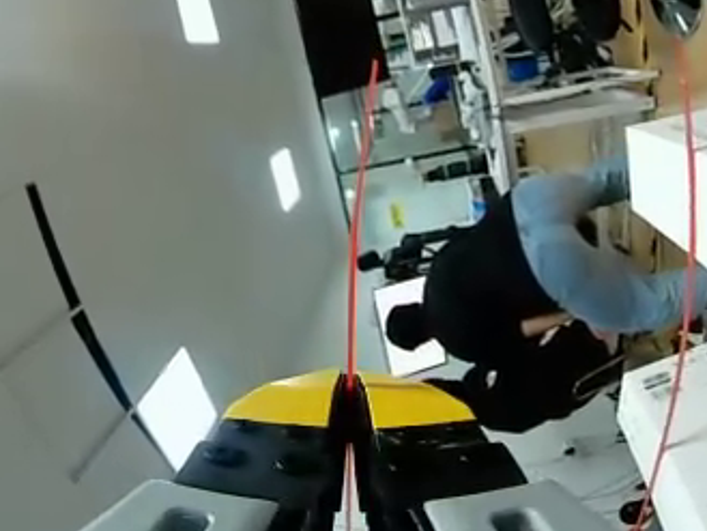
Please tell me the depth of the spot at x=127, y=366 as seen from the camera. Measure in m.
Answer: 2.13 m
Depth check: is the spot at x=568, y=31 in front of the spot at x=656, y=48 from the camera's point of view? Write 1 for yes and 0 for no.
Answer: 0
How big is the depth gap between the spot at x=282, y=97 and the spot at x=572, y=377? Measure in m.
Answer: 3.27 m
